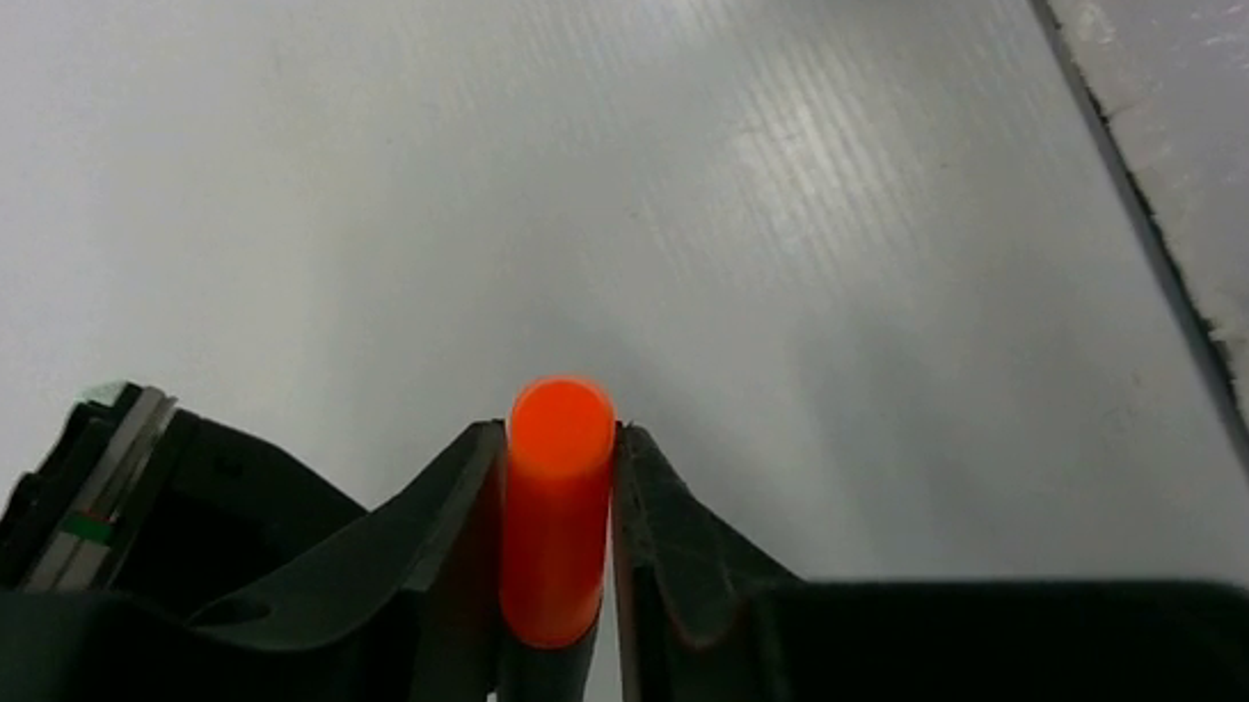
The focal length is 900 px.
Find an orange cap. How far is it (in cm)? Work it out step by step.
Location: (563, 419)
Endpoints: (547, 648), (565, 379)
Apparent span = sqrt((565 - 547)^2 + (648 - 379)^2) = 270 px
True span ≈ 4.4 cm
Distance = focal length * true span / apparent span = 900 * 4.4 / 270 = 14.7 cm
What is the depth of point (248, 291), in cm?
35.7
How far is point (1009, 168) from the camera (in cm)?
24.0
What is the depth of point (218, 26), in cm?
34.4
